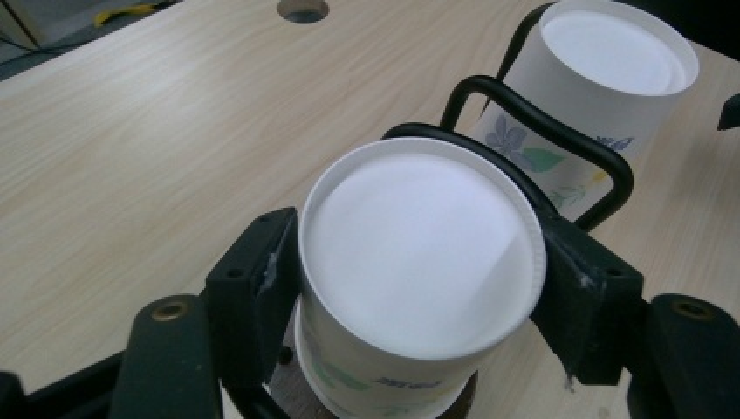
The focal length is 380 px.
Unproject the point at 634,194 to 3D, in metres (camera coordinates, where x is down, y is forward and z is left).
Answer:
(-0.011, 0.277, -0.194)

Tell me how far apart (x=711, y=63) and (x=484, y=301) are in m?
0.454

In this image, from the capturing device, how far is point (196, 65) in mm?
308

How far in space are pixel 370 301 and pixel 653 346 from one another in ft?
0.162

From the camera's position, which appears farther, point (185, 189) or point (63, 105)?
point (63, 105)

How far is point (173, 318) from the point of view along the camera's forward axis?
0.064 m

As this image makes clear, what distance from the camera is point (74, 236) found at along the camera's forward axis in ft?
0.733

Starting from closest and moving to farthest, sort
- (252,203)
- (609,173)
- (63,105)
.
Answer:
(609,173)
(252,203)
(63,105)

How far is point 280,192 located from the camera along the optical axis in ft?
0.823

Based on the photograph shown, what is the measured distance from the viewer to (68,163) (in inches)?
9.81

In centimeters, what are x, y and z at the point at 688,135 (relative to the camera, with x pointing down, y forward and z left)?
(-6.2, 31.4, -26.6)

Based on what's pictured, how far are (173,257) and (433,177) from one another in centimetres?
18.6

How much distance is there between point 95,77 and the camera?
0.291 metres

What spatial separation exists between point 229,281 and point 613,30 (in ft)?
0.503

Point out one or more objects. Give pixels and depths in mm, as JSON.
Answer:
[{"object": "top paper cup", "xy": [421, 254], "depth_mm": 84}, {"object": "holder", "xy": [524, 123], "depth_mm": 122}]

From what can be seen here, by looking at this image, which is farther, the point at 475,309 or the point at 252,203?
the point at 252,203

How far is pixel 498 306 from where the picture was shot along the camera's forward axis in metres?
0.079

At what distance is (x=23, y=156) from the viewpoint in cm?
24.9
